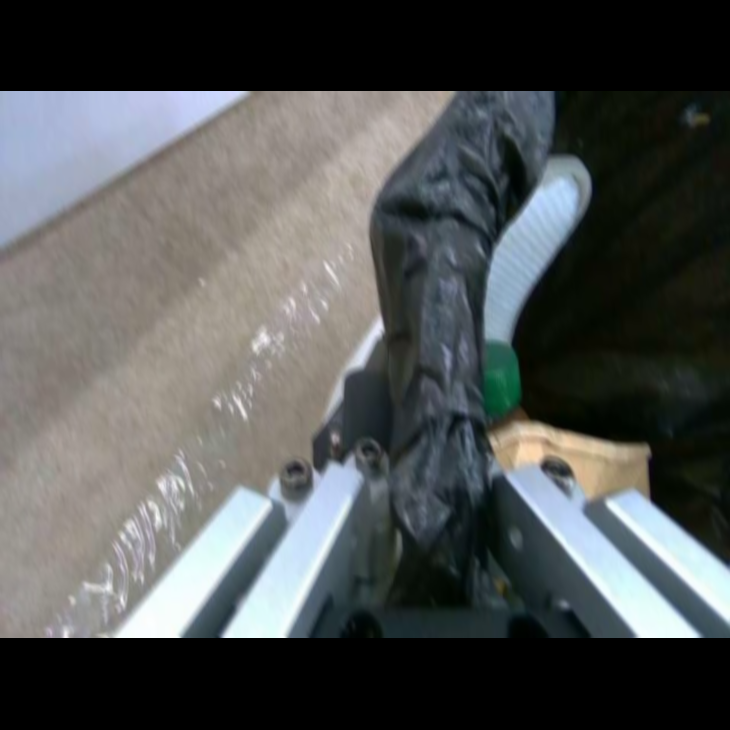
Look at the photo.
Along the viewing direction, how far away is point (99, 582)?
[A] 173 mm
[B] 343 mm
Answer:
B
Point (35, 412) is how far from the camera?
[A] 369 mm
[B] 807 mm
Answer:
A
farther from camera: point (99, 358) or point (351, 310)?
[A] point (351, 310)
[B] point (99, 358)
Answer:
A
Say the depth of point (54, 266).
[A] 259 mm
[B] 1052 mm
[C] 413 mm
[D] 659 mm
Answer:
C
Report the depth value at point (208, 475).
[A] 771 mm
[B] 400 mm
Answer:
B
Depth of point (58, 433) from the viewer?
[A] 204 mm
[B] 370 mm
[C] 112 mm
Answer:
B
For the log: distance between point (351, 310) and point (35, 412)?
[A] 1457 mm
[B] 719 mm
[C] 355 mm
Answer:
C
